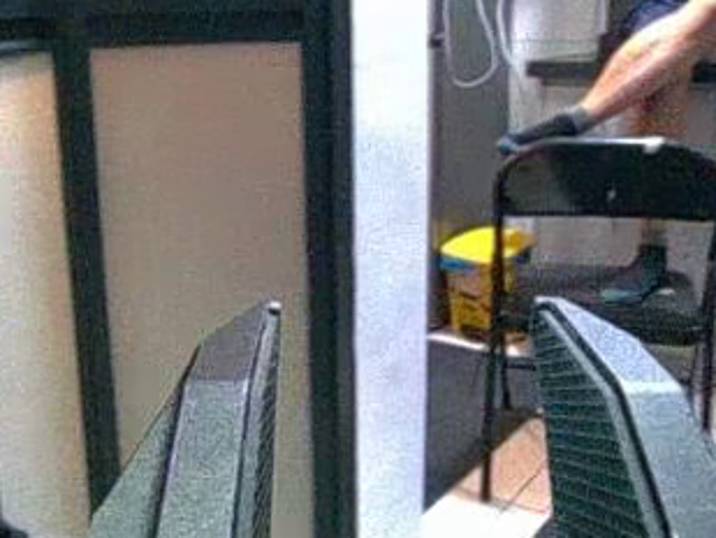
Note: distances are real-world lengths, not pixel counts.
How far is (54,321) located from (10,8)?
32.9 centimetres

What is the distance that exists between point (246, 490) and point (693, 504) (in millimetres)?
37

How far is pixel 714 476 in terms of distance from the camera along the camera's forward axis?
8.3 cm

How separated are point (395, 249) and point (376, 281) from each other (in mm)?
58

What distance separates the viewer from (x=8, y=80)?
0.864m

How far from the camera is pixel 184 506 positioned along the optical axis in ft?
0.254

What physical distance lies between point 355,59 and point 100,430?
0.538 metres

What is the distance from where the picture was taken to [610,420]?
8.8cm

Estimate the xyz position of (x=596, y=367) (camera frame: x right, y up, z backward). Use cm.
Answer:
(2.3, -1.0, -9.4)

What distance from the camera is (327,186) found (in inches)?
45.71

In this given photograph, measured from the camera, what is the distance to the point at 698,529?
77mm

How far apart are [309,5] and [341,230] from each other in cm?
28.0

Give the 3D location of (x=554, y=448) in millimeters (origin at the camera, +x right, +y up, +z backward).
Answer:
(22, -20, -106)

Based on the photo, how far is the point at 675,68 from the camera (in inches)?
67.46

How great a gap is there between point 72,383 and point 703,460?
1.028 m

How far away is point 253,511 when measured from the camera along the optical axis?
0.080m

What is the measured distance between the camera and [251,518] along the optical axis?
0.258ft

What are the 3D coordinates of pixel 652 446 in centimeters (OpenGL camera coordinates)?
(2.5, -1.5, -8.4)
